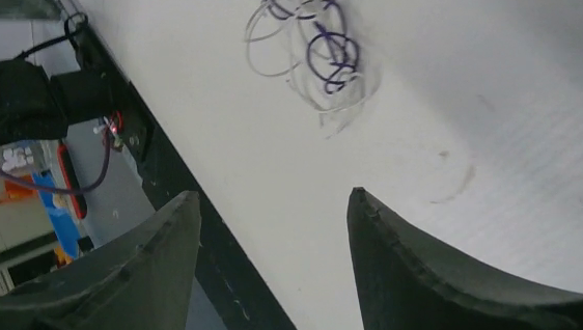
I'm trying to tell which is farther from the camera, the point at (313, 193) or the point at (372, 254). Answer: point at (313, 193)
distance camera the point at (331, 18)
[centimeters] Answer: 25.8
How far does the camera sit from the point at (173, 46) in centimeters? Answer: 40.4
